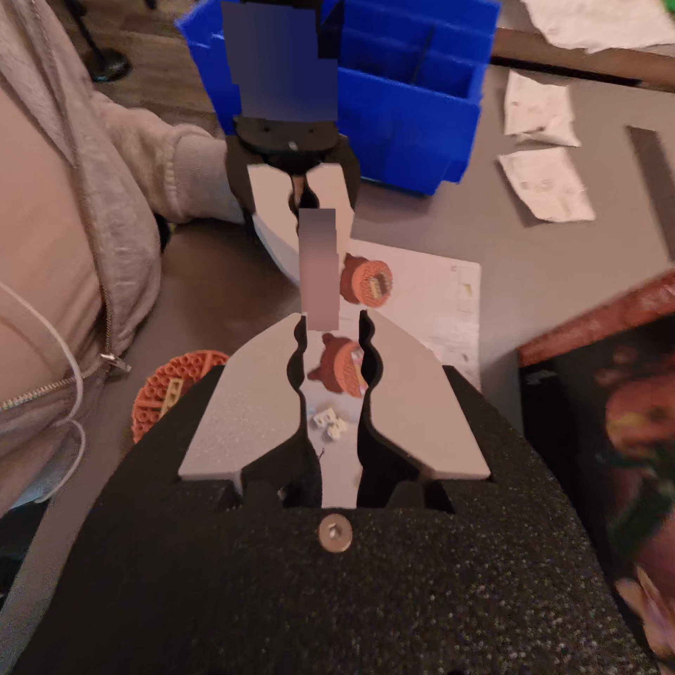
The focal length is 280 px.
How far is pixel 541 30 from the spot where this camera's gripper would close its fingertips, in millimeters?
555

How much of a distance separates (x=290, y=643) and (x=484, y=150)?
49.3 centimetres

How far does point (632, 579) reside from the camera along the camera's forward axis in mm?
149

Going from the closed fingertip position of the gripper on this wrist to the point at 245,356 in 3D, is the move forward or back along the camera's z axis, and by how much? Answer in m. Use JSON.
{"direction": "back", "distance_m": 0.046}

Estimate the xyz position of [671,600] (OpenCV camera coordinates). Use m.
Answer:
(0.156, 0.123, 0.133)

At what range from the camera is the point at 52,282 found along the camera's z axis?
174 millimetres

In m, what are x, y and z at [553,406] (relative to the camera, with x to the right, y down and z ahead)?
(0.170, 0.054, 0.222)

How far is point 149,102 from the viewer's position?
4.555 ft

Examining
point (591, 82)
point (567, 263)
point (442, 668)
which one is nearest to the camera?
point (442, 668)

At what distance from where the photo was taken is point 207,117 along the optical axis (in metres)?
1.38

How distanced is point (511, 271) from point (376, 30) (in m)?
0.35

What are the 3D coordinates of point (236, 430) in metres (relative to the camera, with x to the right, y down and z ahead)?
(-0.026, 0.024, 0.072)

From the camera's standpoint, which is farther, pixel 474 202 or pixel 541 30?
pixel 541 30

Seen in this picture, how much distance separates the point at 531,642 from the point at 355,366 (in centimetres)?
22.1

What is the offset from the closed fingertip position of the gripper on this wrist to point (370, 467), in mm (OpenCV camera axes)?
(10, 44, -69)

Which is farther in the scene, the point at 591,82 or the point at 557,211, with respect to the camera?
the point at 591,82

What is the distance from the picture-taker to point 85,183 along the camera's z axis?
0.614 feet

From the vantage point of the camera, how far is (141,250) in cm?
22.4

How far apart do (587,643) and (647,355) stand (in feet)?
0.63

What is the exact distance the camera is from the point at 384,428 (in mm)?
72

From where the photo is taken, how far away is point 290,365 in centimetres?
9.3

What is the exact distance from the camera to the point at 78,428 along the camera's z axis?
0.732 feet

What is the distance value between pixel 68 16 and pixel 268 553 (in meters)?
2.79

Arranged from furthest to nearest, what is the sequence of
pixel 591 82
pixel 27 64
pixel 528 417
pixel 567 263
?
1. pixel 591 82
2. pixel 567 263
3. pixel 528 417
4. pixel 27 64

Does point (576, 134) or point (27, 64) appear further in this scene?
point (576, 134)

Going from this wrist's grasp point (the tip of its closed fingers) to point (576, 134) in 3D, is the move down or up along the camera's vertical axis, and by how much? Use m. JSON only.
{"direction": "up", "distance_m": 0.278}

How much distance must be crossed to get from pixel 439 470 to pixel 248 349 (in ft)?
0.23
